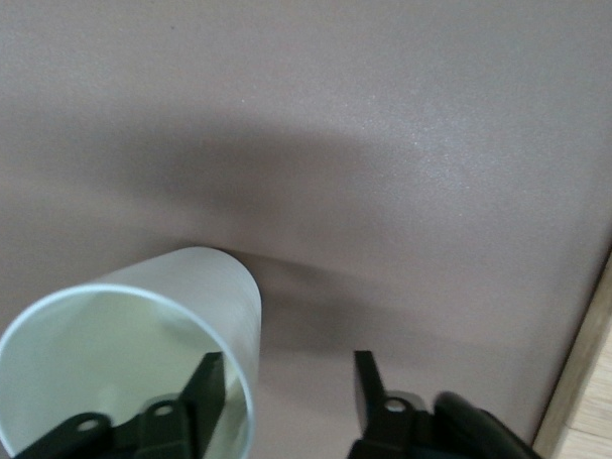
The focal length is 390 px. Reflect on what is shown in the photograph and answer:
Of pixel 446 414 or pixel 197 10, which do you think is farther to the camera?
pixel 197 10

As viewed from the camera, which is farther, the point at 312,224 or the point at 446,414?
the point at 312,224

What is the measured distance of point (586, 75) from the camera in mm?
161

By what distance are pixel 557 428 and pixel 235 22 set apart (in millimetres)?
234

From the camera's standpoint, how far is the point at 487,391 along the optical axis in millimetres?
190

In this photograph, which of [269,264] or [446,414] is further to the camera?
[269,264]

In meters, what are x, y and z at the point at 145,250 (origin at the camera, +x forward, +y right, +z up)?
(0.185, -0.076, -0.010)

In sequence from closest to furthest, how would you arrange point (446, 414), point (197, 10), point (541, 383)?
1. point (446, 414)
2. point (197, 10)
3. point (541, 383)

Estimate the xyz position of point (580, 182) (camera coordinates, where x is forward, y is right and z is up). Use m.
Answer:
(0.169, 0.121, 0.021)

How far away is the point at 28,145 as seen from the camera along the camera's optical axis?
0.178 m

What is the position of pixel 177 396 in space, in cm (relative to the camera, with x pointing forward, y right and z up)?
(12.7, -4.2, -5.5)

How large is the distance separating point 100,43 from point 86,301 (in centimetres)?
11.0

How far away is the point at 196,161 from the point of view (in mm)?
176

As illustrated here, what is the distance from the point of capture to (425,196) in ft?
0.570

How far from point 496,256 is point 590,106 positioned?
0.244ft

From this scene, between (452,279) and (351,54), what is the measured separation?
110 mm

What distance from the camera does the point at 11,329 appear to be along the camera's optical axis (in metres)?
0.109

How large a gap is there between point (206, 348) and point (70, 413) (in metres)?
0.070

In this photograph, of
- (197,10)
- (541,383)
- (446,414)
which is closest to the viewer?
(446,414)

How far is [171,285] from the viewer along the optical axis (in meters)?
0.113

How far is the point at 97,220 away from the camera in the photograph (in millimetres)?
183

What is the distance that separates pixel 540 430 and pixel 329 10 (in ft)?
0.721

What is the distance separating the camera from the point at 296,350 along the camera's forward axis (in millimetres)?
191
